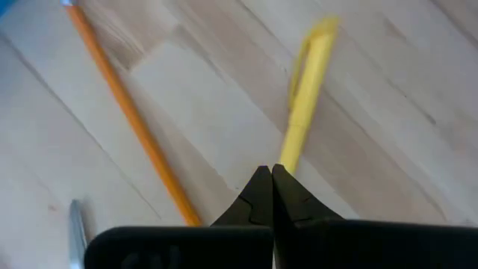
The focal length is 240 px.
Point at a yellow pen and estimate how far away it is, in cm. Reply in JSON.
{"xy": [306, 90], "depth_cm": 13.5}
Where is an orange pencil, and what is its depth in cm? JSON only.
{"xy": [132, 112], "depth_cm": 14.6}
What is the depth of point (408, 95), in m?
0.131
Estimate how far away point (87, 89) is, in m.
0.150
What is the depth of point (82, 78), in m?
0.150
